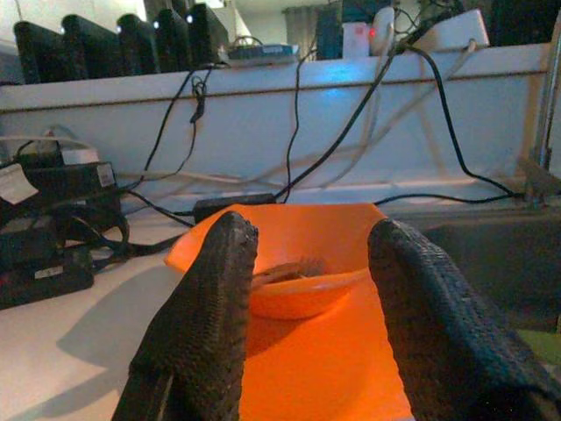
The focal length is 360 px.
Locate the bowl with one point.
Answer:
[298, 237]

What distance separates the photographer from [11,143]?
1.972 feet

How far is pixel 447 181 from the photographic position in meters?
0.594

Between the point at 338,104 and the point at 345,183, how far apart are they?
13.2 centimetres

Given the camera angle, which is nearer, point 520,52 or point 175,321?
point 175,321

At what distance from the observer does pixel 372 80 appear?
0.542m

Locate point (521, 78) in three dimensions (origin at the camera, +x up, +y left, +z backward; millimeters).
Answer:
(206, -368, -548)

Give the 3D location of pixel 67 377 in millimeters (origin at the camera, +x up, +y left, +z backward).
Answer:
(-117, 153, -246)

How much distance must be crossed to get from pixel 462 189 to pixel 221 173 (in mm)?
403

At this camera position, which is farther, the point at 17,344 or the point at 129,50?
the point at 129,50

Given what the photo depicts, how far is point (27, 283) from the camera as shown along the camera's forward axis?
347 mm

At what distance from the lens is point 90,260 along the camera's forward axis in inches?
15.57

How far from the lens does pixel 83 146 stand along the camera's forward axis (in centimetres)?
60.7

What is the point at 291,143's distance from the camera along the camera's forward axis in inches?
22.83

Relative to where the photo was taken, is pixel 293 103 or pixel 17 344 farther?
pixel 293 103

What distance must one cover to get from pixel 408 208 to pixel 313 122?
0.680 feet

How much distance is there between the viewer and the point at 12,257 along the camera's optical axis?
1.090 ft

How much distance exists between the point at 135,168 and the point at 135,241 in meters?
0.159
